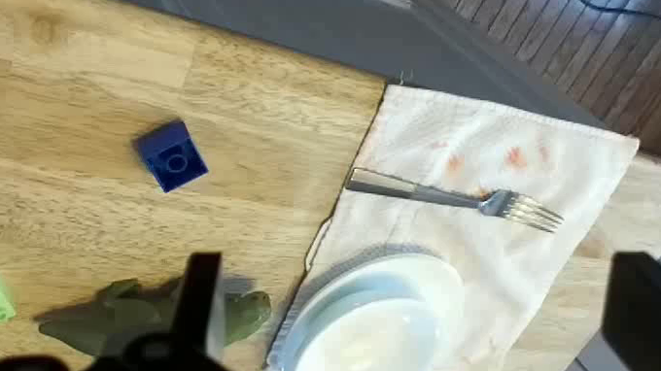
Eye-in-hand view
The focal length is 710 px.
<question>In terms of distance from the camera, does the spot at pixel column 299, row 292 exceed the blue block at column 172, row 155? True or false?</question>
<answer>True.</answer>
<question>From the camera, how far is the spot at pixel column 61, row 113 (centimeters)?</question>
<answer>In this image, the depth of the spot at pixel column 61, row 113 is roughly 41.0cm.</answer>
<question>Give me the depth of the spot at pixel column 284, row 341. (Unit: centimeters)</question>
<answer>From where the picture was taken, the spot at pixel column 284, row 341 is about 58.7cm away.</answer>
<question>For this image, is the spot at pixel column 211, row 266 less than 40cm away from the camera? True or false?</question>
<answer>True.</answer>
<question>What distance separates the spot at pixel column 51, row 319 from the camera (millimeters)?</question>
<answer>In camera coordinates, the spot at pixel column 51, row 319 has a depth of 493mm.</answer>
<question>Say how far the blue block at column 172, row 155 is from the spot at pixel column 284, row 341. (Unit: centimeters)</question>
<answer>A straight line from the blue block at column 172, row 155 to the spot at pixel column 284, row 341 would be 21.7cm long.</answer>
